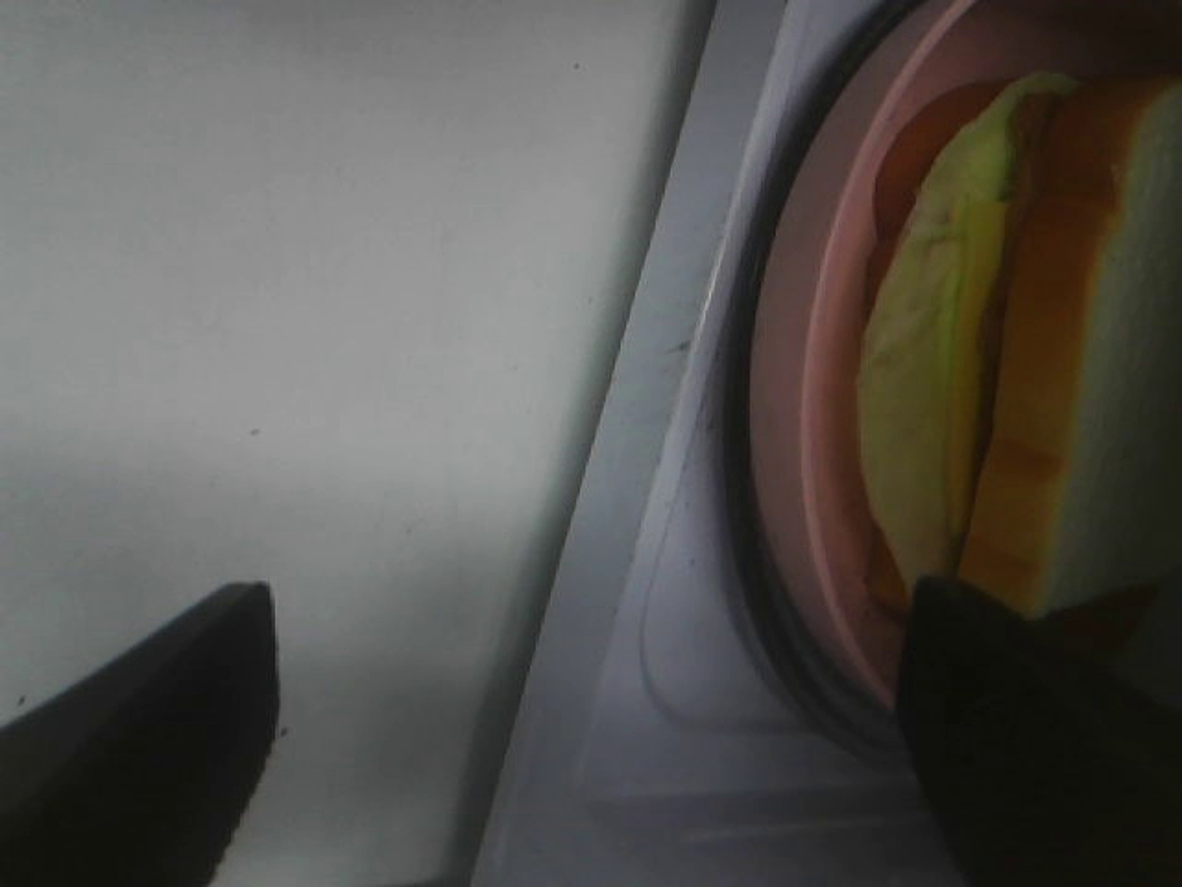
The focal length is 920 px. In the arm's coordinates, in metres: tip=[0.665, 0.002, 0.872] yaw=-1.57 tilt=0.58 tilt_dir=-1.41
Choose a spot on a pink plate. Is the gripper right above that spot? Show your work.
Pink plate: pixel (822, 564)
Going straight down, the gripper lands at: (299, 418)
Offset right in the image ≈ 0.093 m
Offset up in the image ≈ -0.029 m
Image right, in the arm's axes = (cos(yaw), sin(yaw)) = (cos(-1.57), sin(-1.57)) = (0.001, -1.000)
Image up, in the arm's axes = (-sin(yaw), cos(yaw)) = (1.000, 0.001)
Move = offset right × image right + offset up × image up = 0.093 × (0.001, -1.000) + (-0.029) × (1.000, 0.001) = (-0.029, -0.093) m
Goal = tip + move = (0.665, 0.002) + (-0.029, -0.093) = (0.636, -0.091) m
Length of the move = √((-0.029)² + (-0.093)²) = 0.097 m
Lined up (within 0.02 m)? 0.097 ≥ 0.02, so no
